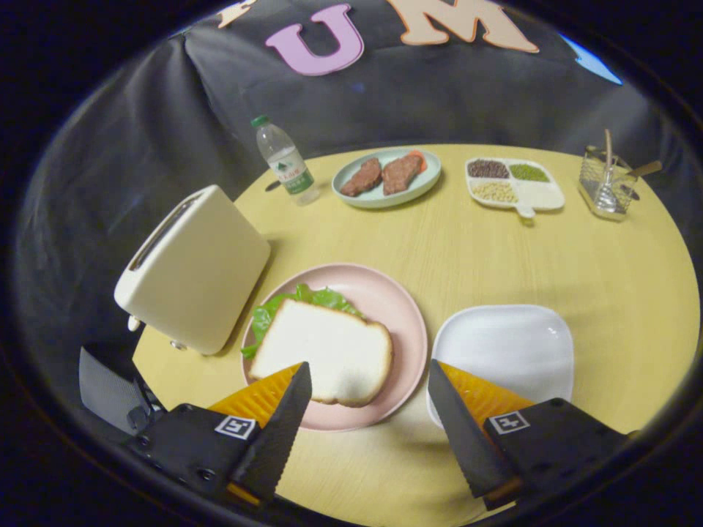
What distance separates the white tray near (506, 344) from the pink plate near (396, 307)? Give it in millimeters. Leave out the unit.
120
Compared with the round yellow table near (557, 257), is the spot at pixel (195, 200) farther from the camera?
yes
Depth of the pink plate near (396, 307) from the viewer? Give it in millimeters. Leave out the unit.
240
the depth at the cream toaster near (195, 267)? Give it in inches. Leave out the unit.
10.2
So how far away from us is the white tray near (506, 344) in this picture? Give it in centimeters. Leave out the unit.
17.7
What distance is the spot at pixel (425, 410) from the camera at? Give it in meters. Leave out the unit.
0.166
